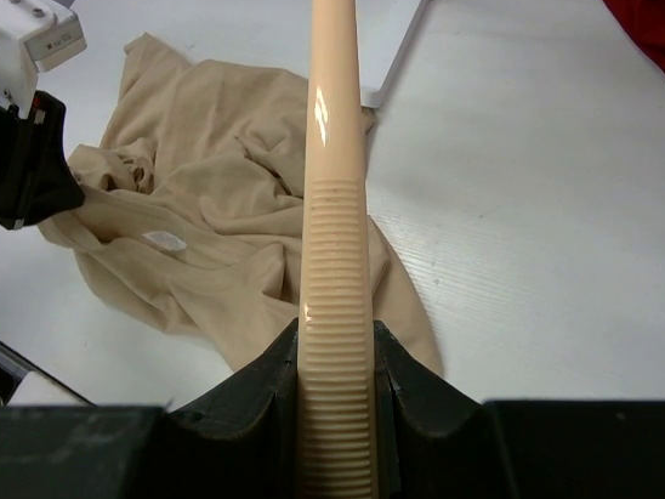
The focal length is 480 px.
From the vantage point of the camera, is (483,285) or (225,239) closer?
(483,285)

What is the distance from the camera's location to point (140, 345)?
45.5 centimetres

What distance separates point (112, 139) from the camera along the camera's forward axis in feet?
1.858

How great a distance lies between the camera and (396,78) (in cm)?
49.0

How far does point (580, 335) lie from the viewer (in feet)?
1.119

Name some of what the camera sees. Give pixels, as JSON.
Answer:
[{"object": "hanger", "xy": [331, 154]}]

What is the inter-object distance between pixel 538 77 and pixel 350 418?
1.441 ft

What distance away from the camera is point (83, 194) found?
0.413 m

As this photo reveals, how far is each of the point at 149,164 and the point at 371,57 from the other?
10.39 inches

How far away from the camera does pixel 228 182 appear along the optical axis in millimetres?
458

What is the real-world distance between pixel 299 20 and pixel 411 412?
0.583m

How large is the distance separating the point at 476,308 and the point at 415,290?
1.94 inches

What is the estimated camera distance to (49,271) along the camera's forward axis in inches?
20.98

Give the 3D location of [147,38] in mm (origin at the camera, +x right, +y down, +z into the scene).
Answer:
(-237, -270, 617)

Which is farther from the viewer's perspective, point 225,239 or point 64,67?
point 64,67

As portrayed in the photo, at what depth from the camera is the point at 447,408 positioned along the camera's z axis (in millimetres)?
77

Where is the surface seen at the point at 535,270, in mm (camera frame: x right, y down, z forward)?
(159, 16, 370)

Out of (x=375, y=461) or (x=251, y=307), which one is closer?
(x=375, y=461)
